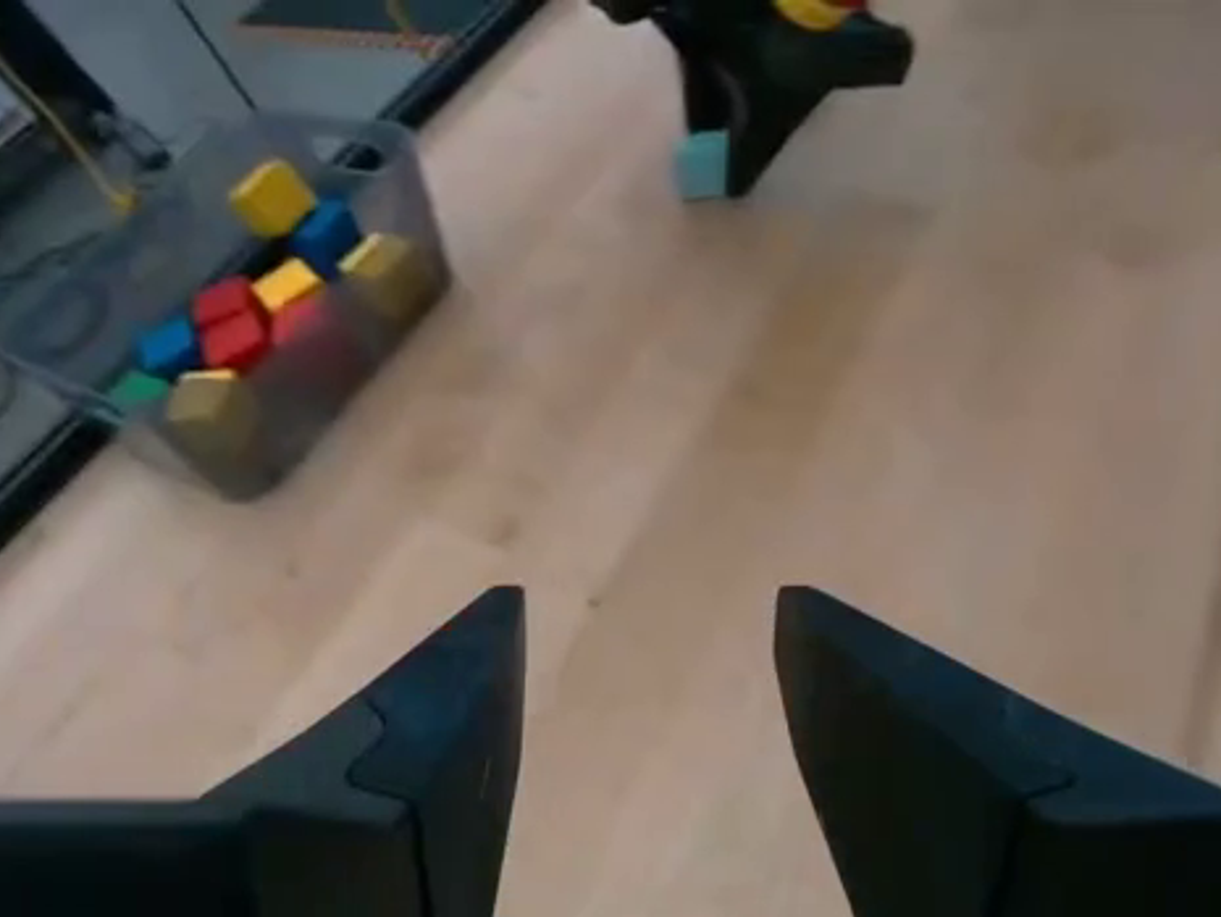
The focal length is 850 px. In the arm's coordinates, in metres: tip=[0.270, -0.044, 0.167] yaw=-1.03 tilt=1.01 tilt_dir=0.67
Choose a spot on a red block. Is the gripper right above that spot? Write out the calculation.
Red block: at (232, 342)
Where the gripper would land: (720, 914)
Offset right in the picture ≈ -0.217 m
Offset up in the picture ≈ 0.268 m
Picture right, in the arm's axes = (cos(yaw), sin(yaw)) = (cos(-1.03), sin(-1.03)) = (0.515, -0.857)
Picture up, in the arm's axes = (-sin(yaw), cos(yaw)) = (0.857, 0.515)
Move = offset right · picture right + offset up · picture up = -0.217 · (0.515, -0.857) + 0.268 · (0.857, 0.515) = (0.118, 0.324) m
New position = tip + move = (0.270, -0.044) + (0.118, 0.324) = (0.388, 0.280) m
Length of the move = √(0.118² + 0.324²) = 0.345 m
Lined up (within 0.02 m)? 0.345 ≥ 0.02, so no
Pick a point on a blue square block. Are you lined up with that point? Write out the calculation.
Blue square block: at (699, 156)
Where the gripper would land: (720, 914)
Offset right in the picture ≈ 0.029 m, after correcting for the viewing angle (in raw pixels, the point is left of the landing spot)
Offset up in the picture ≈ 0.365 m
Picture right, in the arm's axes = (cos(yaw), sin(yaw)) = (cos(-1.03), sin(-1.03)) = (0.515, -0.857)
Picture up, in the arm's axes = (-sin(yaw), cos(yaw)) = (0.857, 0.515)
Move = offset right · picture right + offset up · picture up = 0.029 · (0.515, -0.857) + 0.365 · (0.857, 0.515) = (0.328, 0.163) m
New position = tip + move = (0.270, -0.044) + (0.328, 0.163) = (0.598, 0.119) m
Length of the move = √(0.328² + 0.163²) = 0.366 m
Lined up (within 0.02 m)? 0.366 ≥ 0.02, so no
